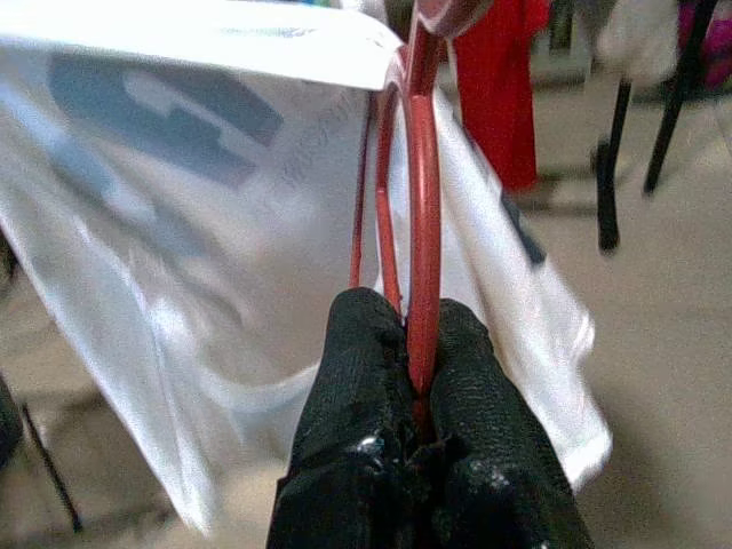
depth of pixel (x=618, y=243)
about 0.987 metres
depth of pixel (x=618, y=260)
about 0.965 metres
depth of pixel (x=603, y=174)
about 1.076 metres
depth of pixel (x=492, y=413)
about 0.061 metres
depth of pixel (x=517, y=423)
about 0.062 metres
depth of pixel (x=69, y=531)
about 0.905 metres
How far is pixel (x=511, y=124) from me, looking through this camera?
about 0.919 metres
